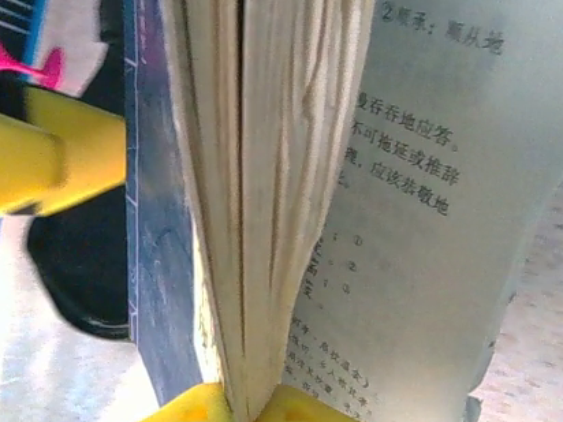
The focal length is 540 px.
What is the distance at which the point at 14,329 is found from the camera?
60.3 centimetres

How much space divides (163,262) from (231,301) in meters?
0.093

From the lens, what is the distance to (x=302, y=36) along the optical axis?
65 mm

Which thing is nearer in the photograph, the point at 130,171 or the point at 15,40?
the point at 130,171

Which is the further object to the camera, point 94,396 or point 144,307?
point 94,396

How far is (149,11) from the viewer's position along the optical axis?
0.434ft

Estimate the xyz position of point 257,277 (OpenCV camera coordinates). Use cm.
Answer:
(-0.3, 0.9, 7.1)

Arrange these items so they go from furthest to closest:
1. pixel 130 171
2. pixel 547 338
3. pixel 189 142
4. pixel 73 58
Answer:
pixel 73 58 → pixel 547 338 → pixel 130 171 → pixel 189 142

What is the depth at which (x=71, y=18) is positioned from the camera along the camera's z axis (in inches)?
24.88

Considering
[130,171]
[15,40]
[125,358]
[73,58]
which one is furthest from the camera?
[15,40]

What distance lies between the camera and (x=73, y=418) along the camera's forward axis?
472 millimetres

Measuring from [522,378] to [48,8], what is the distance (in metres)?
0.711

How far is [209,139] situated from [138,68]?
0.330ft

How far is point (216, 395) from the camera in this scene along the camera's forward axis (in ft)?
0.280

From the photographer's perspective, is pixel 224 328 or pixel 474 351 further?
pixel 474 351

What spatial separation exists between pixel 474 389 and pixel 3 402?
1.839 feet

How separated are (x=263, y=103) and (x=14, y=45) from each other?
814 mm

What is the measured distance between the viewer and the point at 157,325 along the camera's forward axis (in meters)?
0.178

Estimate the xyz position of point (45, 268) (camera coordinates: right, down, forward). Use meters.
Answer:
(-0.168, 0.041, 0.369)

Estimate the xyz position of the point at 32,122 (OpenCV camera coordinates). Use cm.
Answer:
(-10.9, -3.9, 22.5)

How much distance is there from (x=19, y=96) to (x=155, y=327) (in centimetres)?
12.2

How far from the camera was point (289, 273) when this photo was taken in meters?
0.075

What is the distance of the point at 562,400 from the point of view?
216mm
